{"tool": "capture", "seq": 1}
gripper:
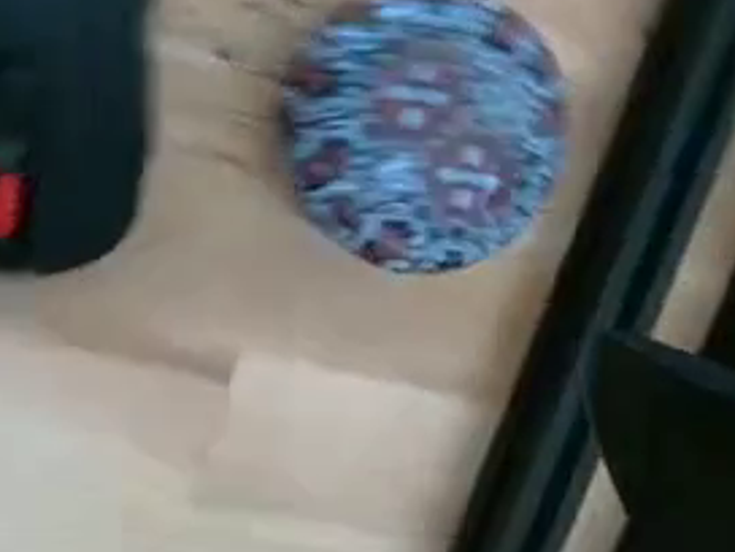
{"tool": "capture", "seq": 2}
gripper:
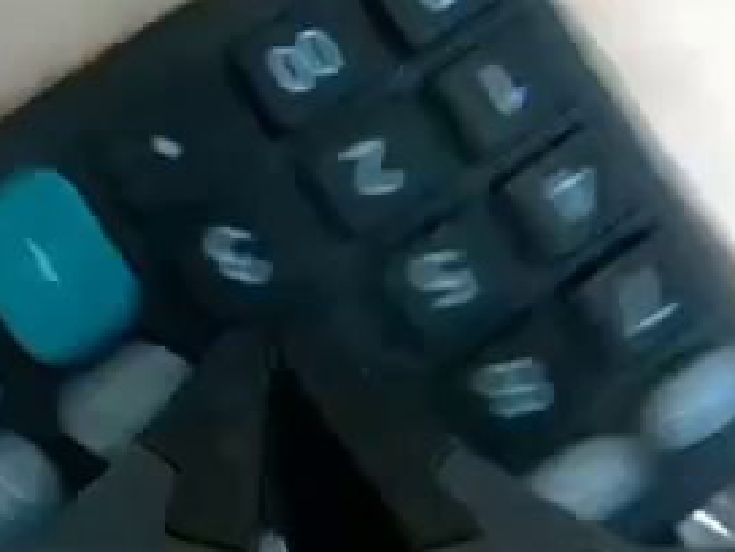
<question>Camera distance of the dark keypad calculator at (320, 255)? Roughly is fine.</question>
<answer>114 mm.</answer>
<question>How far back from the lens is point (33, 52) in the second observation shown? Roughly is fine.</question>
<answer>119 mm.</answer>
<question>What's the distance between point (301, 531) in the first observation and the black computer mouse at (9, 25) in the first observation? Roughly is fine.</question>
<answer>164 mm.</answer>
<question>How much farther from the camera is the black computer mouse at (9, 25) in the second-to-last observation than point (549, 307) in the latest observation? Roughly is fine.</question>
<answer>38 mm.</answer>
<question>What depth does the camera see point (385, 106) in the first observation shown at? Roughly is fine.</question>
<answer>185 mm.</answer>
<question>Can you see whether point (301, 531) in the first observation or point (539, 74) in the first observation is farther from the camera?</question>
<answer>Point (301, 531) in the first observation.</answer>
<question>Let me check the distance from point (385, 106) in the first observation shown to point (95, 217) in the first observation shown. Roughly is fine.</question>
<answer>67 mm.</answer>
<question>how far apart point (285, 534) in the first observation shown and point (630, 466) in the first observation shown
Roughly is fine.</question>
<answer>168 mm.</answer>
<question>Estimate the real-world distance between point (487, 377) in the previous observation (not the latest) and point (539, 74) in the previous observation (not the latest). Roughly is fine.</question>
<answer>99 mm.</answer>
